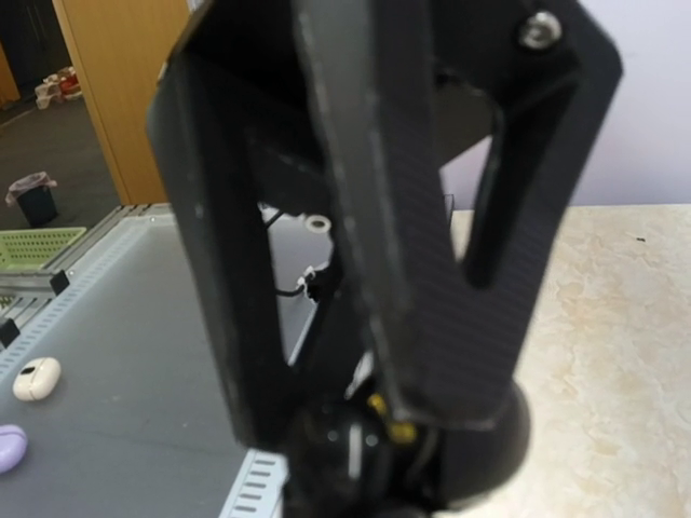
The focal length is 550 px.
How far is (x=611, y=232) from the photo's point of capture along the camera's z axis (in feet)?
1.992

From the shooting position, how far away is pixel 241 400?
0.274 feet

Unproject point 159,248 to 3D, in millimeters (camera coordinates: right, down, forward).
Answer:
(-261, -15, 775)

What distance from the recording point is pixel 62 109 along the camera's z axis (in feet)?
16.982

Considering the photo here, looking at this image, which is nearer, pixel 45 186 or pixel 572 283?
pixel 572 283

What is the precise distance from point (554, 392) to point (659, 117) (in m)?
0.422

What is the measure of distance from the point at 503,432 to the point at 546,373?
0.408m

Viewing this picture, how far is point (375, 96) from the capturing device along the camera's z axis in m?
0.059

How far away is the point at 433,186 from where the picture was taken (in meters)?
0.061

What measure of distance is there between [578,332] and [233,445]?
318 mm

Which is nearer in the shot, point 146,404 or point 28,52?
point 146,404

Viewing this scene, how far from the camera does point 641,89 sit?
617 millimetres

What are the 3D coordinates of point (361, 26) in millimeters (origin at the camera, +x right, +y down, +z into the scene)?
(2, -27, 60)

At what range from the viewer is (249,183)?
0.102 m

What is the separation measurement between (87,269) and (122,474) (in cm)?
42.2

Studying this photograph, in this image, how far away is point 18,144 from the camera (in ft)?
15.860

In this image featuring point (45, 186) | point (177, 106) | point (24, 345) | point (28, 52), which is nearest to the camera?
point (177, 106)
